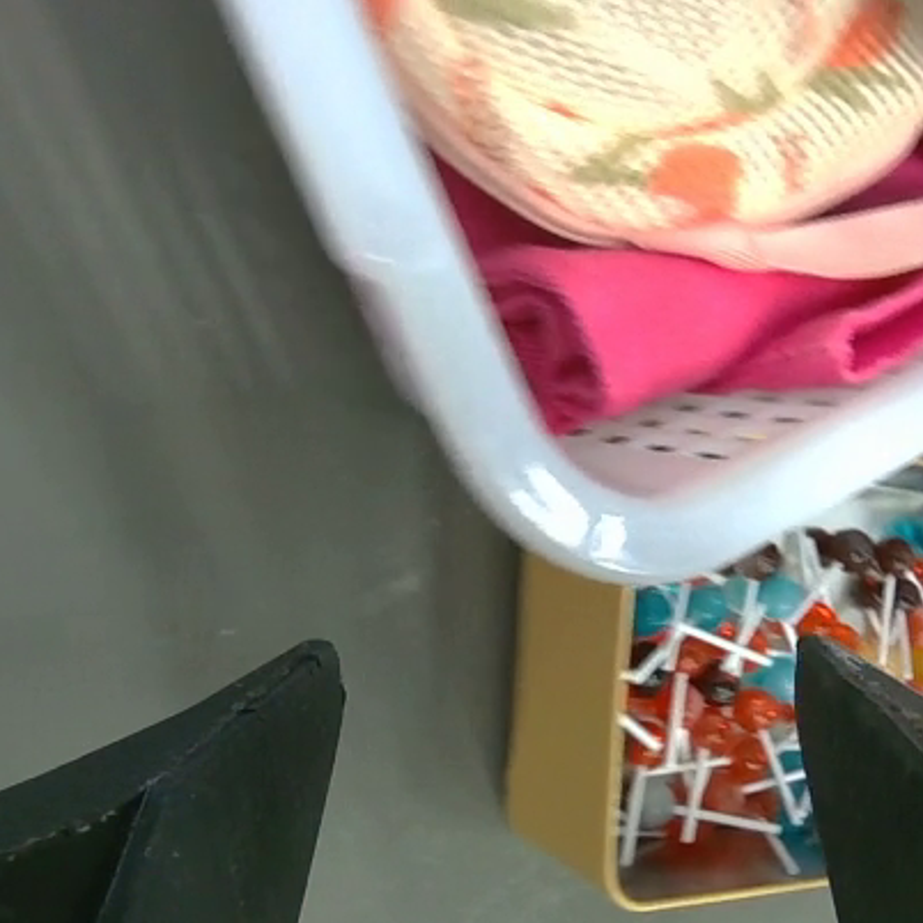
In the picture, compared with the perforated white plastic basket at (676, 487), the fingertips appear lower.
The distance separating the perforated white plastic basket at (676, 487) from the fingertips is 3 cm.
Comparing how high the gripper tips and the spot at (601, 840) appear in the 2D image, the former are higher.
